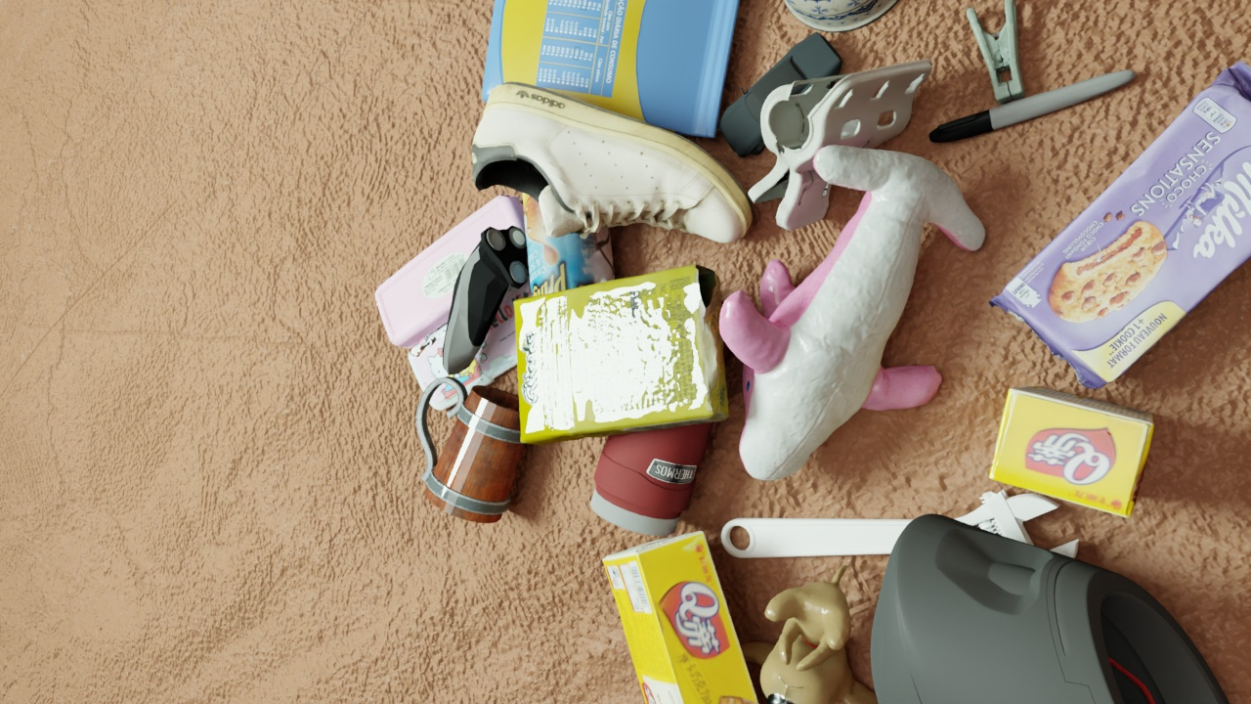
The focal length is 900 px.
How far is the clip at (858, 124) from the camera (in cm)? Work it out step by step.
Opposite edges: (928, 60), (777, 224)
Real size ≈ 16.8 cm
Size in pixels = √((928 − 777)² + (224 − 60)²) = 223 px
Depth = focal length × real size ÷ size in pixels = 900 × 16.8 ÷ 223 = 67.8 cm
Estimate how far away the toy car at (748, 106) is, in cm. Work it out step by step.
Opposite edges: (729, 145), (830, 44)
Real size ≈ 11.6 cm
Size in pixels = √((830 − 729)² + (145 − 44)²) = 143 px
Depth = focal length × real size ÷ size in pixels = 900 × 11.6 ÷ 143 = 73.0 cm
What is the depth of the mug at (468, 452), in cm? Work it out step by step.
Opposite edges: (477, 386), (477, 522)
Real size ≈ 13.0 cm
Size in pixels = 522 − 386 = 136 px
Depth = focal length × real size ÷ size in pixels = 900 × 13.0 ÷ 136 = 86.0 cm
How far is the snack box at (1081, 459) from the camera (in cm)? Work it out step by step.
Opposite edges: (999, 428), (1144, 466)
Real size ≈ 9.9 cm
Size in pixels = √((1144 − 999)² + (466 − 428)²) = 150 px
Depth = focal length × real size ÷ size in pixels = 900 × 9.9 ÷ 150 = 59.4 cm
